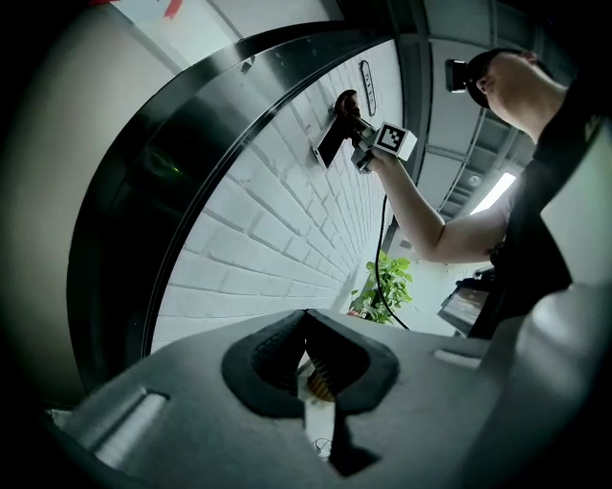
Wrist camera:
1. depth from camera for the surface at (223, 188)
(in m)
0.20 m
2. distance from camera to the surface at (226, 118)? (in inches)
5 in
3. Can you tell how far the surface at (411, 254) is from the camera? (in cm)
389 cm
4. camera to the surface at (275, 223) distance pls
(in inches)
12 in
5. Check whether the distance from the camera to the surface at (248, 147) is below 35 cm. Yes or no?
yes
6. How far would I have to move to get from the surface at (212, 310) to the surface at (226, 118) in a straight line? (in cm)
32 cm
